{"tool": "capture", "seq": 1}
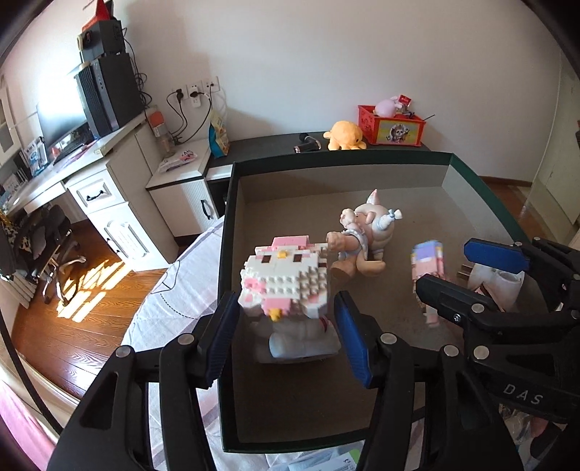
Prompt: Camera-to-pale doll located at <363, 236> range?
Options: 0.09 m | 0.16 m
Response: 0.16 m

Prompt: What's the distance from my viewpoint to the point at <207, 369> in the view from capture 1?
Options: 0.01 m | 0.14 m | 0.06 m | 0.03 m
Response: 0.06 m

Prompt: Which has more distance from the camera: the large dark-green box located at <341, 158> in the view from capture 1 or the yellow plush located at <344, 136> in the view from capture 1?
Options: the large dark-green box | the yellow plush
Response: the yellow plush

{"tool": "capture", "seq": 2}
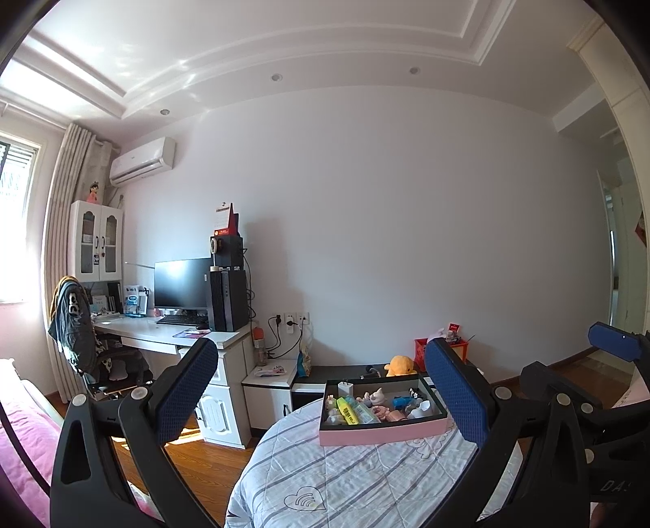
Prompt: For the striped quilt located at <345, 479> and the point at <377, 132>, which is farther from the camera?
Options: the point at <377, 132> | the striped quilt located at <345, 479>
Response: the point at <377, 132>

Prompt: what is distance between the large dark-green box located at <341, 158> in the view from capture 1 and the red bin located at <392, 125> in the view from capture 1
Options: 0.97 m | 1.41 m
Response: 0.97 m

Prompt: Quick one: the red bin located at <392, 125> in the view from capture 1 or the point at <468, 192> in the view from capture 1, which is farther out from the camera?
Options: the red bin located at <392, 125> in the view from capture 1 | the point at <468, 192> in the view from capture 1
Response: the red bin located at <392, 125> in the view from capture 1

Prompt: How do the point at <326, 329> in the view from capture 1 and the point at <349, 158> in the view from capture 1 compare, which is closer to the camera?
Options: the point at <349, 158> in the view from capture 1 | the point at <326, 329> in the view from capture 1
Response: the point at <326, 329> in the view from capture 1

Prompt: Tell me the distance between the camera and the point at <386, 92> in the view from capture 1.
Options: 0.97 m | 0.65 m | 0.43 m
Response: 0.97 m

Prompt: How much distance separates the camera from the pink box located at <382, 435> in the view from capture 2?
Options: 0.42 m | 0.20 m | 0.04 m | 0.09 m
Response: 0.42 m

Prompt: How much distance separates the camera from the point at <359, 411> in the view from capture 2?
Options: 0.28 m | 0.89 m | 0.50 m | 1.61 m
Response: 0.50 m

